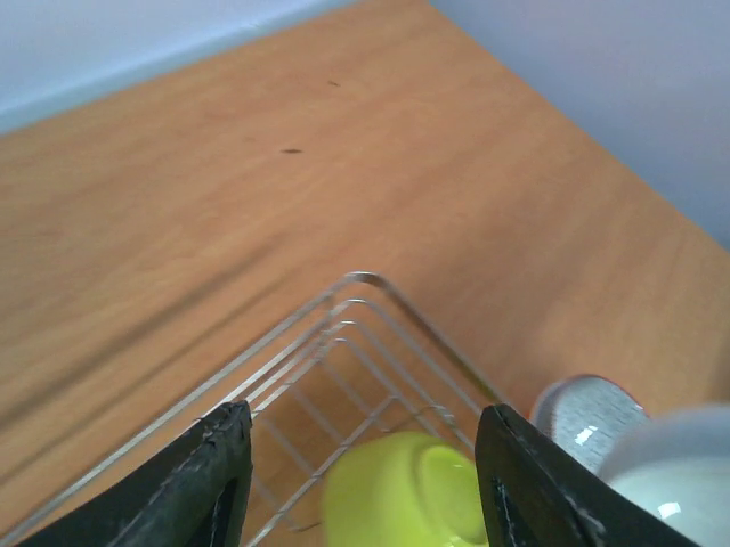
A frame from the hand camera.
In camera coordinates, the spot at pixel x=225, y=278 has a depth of 38 centimeters.
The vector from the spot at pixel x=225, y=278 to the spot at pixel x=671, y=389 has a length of 46 centimeters.
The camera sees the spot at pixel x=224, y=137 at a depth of 45 centimeters.
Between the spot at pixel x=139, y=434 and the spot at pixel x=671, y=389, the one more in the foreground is the spot at pixel x=139, y=434.
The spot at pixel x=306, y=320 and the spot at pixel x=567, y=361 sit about 26 centimeters from each other.
